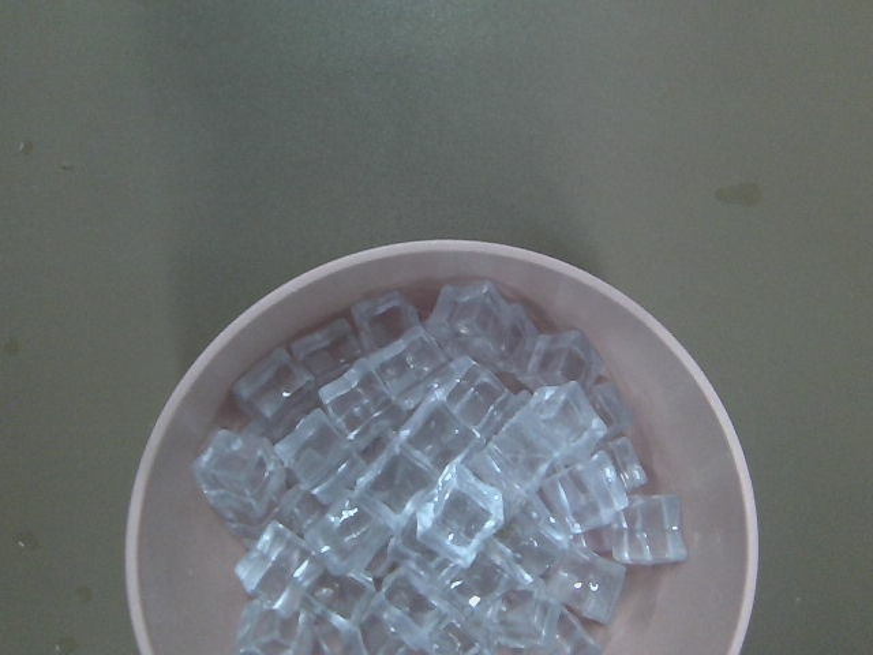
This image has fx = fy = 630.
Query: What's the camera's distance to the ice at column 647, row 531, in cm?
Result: The ice at column 647, row 531 sits about 24 cm away.
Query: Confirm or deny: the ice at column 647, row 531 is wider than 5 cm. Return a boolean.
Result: false
